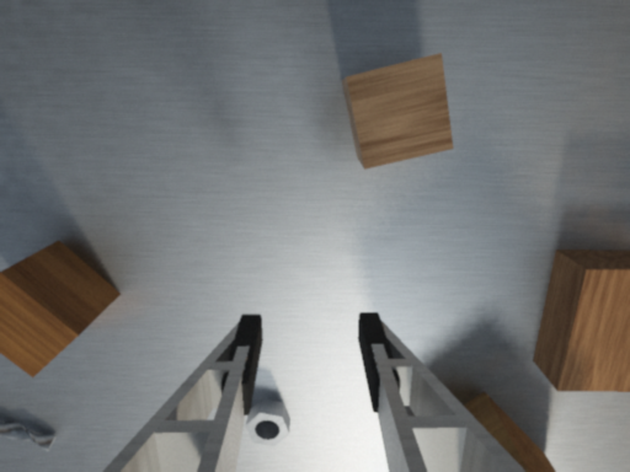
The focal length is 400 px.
what is distance of the cube at [399, 111] to the camera
Report lengths in inches. Use a full sentence. Answer: Relative to the camera, the cube at [399, 111] sits at a depth of 5.1 inches.
Checking: how far is the block at [48, 305] from my camera right now? Report lengths in inches. Use a full sentence. Answer: From the look of it, the block at [48, 305] is 6.0 inches from the camera.
camera to point [156, 63] longer than camera to point [417, 343]? Reply YES or NO. Answer: NO
What distance separates the nut at [265, 429] from the camera? Report lengths in inches. Use a full sentence. Answer: The nut at [265, 429] is at a depth of 8.1 inches.
How far is point [83, 290] from where the picture was taken? Report lengths in inches. Use a full sentence. Answer: From the look of it, point [83, 290] is 6.7 inches from the camera.
